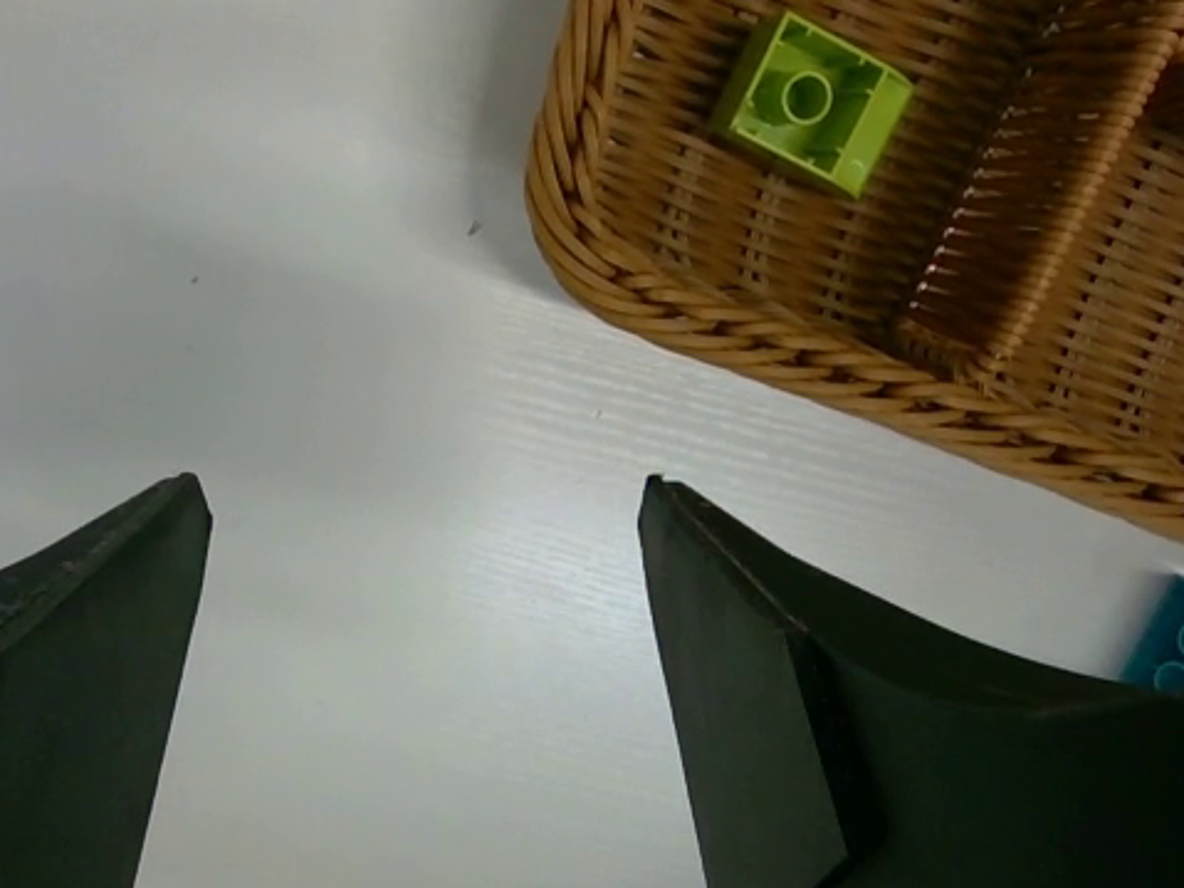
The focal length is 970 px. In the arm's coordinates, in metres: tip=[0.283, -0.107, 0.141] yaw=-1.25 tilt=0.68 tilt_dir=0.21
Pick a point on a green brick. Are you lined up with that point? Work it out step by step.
Green brick: at (814, 105)
Where the gripper would land, going straight down: (398, 350)
Error right in the image: about 0.107 m
Error up in the image: about 0.067 m
Image right, in the arm's axes = (cos(yaw), sin(yaw)) = (cos(-1.25), sin(-1.25)) = (0.315, -0.949)
Image up, in the arm's axes = (-sin(yaw), cos(yaw)) = (0.949, 0.315)
Move = error right * image right + error up * image up = 0.107 * (0.315, -0.949) + 0.067 * (0.949, 0.315) = (0.097, -0.080) m
Goal = tip + move = (0.283, -0.107) + (0.097, -0.080) = (0.380, -0.187) m
Length of the move = sqrt(0.097^2 + (-0.080)^2) = 0.126 m
Lined up (within 0.02 m)? 0.126 >= 0.02, so no
